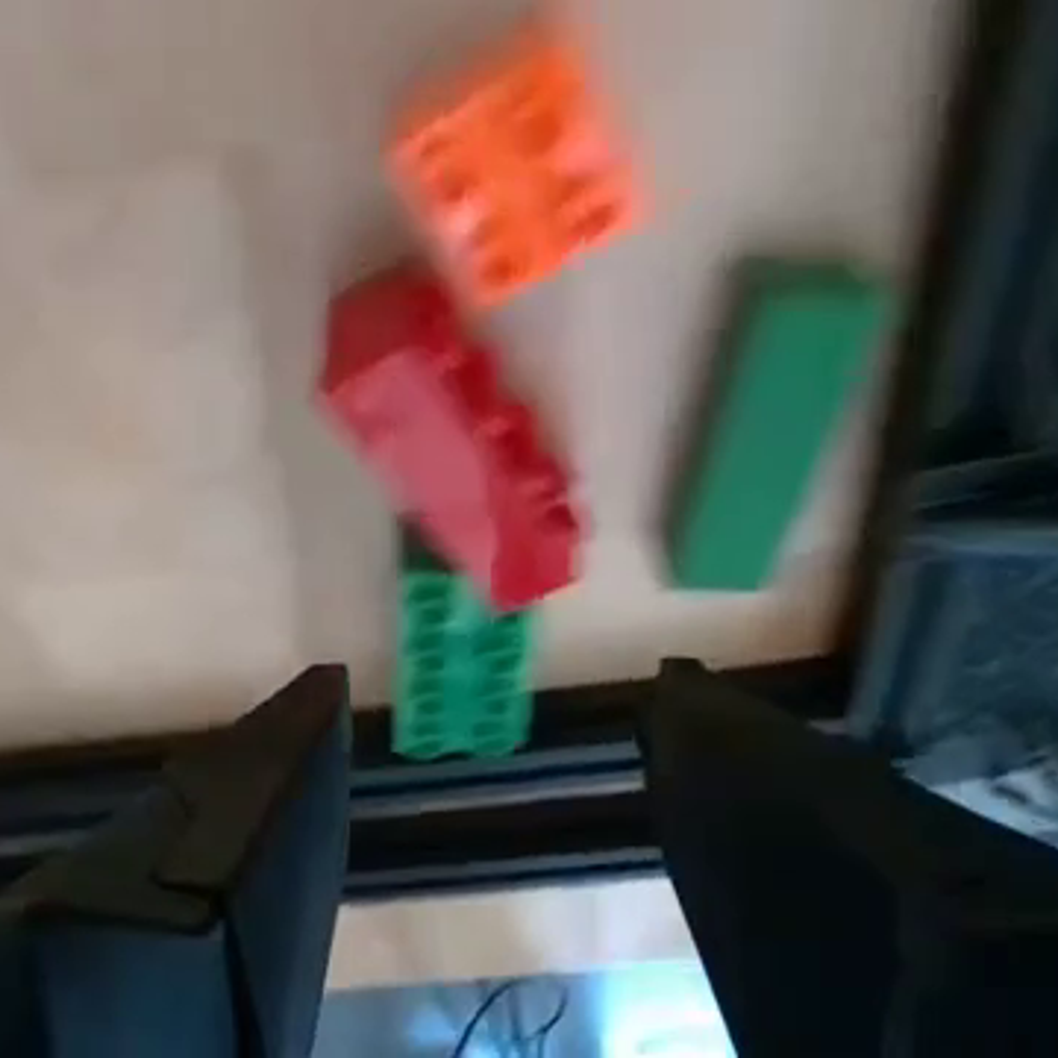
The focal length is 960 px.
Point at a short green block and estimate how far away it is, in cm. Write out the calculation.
Position in the image: (459, 659)
Endpoints: (399, 664), (531, 669)
Span in the image = sqrt((531 - 399)**2 + (669 - 664)**2) = 132 px
True span ~ 3.2 cm
Distance from the camera = focal length * true span / span in the image = 960 * 3.2 / 132 = 23.3 cm
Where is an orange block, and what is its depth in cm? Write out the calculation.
Position in the image: (518, 168)
Endpoints: (464, 74), (572, 260)
Span in the image = sqrt((572 - 464)**2 + (260 - 74)**2) = 215 px
True span ~ 3.2 cm
Distance from the camera = focal length * true span / span in the image = 960 * 3.2 / 215 = 14.3 cm
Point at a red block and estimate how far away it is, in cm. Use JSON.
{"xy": [451, 468], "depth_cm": 17.0}
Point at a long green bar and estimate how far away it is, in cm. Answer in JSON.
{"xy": [762, 421], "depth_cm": 18.3}
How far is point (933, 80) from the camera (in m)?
0.15
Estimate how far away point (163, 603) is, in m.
0.24
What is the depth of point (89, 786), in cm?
27.1
